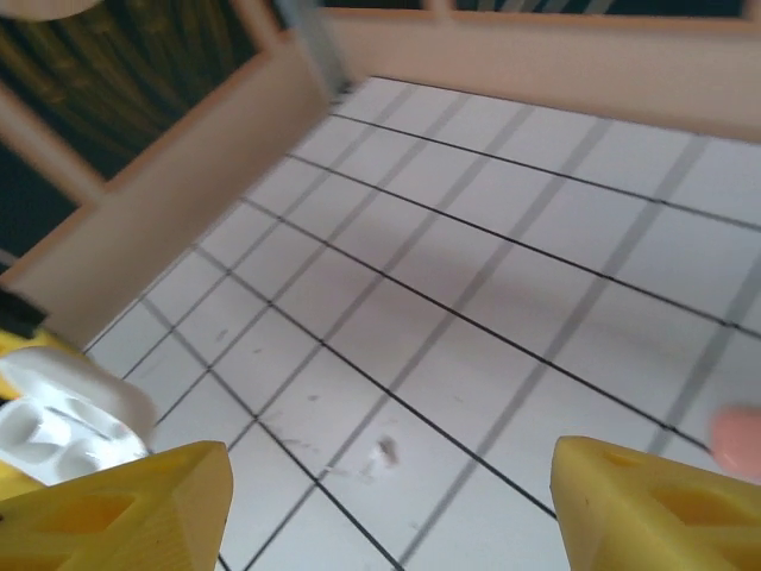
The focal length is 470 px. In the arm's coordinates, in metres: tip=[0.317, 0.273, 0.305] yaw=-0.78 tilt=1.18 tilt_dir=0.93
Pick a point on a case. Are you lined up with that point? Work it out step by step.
Case: pixel (60, 422)
Spot straight below the gripper: below the picture
Error right in the picture ≈ -0.119 m
Error up in the picture ≈ 0.034 m
Picture right, in the arm's axes = (cos(yaw), sin(yaw)) = (cos(-0.78), sin(-0.78)) = (0.711, -0.703)
Picture up, in the arm's axes = (-sin(yaw), cos(yaw)) = (0.703, 0.711)
Move = error right · picture right + error up · picture up = -0.119 · (0.711, -0.703) + 0.034 · (0.703, 0.711) = (-0.061, 0.108) m
New position = tip + move = (0.317, 0.273) + (-0.061, 0.108) = (0.256, 0.381) m
Distance to move = √((-0.061)² + 0.108²) = 0.124 m
Lined up (within 0.02 m)? 0.124 ≥ 0.02, so no
